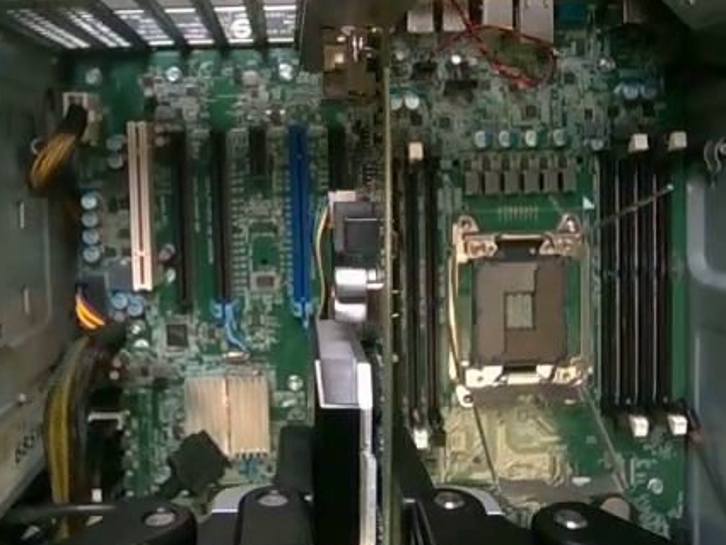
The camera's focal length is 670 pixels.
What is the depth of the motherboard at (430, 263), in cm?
35.6
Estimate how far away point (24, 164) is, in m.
0.304
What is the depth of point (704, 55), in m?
0.335
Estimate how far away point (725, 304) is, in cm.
32.8
